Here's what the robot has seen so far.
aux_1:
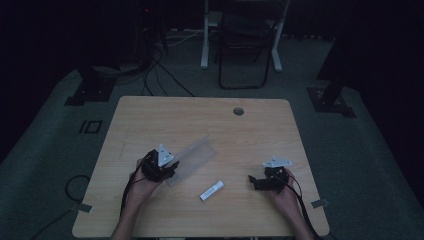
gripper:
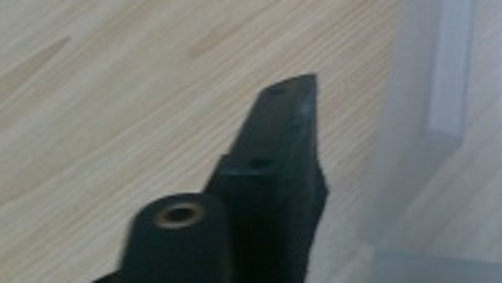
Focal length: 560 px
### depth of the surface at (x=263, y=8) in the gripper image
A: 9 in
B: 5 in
A

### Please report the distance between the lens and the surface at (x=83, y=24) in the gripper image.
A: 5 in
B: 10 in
B

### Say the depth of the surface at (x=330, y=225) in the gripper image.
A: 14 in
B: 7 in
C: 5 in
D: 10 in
B

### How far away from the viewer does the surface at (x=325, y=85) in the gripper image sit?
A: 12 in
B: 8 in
B

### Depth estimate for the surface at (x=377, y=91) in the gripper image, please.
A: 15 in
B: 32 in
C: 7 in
C

